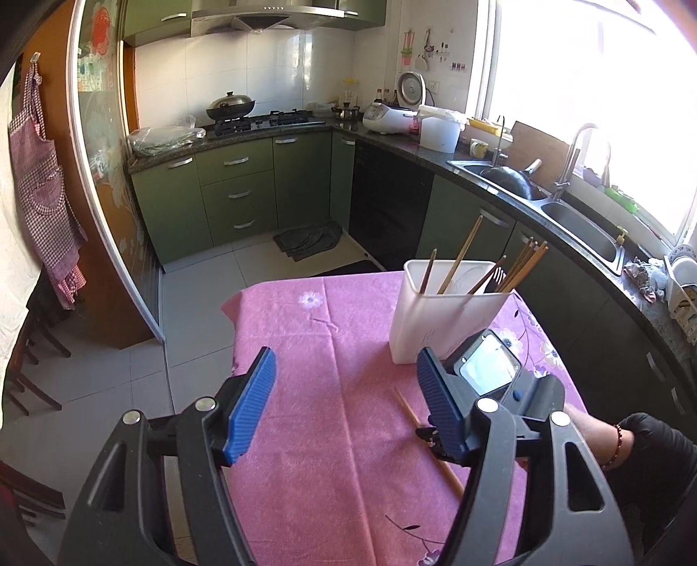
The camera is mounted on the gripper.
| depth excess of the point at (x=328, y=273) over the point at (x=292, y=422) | 1.3 meters |
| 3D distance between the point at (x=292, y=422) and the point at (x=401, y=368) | 0.2 meters |
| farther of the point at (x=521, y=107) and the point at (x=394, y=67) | The point at (x=394, y=67) |
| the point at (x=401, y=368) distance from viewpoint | 0.4 meters |
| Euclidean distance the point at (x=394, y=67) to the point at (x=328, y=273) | 1.6 meters |
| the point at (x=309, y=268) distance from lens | 1.7 meters |
